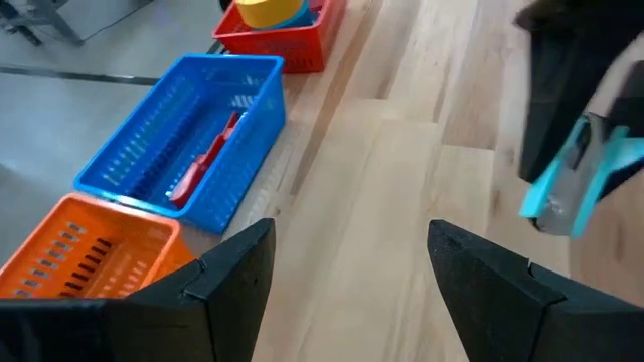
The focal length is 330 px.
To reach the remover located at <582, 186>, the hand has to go right.
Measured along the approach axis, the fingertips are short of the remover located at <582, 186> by 0.032 meters.
